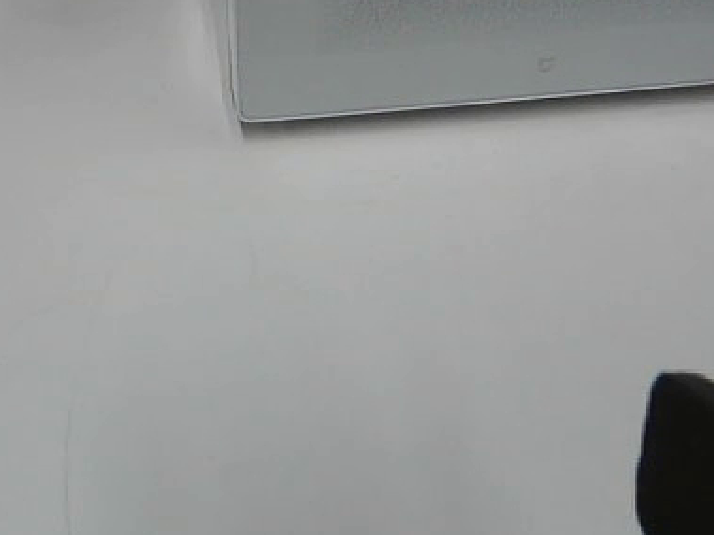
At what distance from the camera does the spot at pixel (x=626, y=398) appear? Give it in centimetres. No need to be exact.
44 cm
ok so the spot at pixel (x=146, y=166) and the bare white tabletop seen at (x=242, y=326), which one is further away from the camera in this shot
the spot at pixel (x=146, y=166)
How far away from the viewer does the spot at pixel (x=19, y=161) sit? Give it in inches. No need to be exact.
20 in
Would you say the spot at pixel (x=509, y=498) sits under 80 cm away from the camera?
yes
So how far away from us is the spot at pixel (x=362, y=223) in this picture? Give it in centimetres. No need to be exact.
50 cm
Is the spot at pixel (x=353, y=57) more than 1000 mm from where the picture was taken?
no
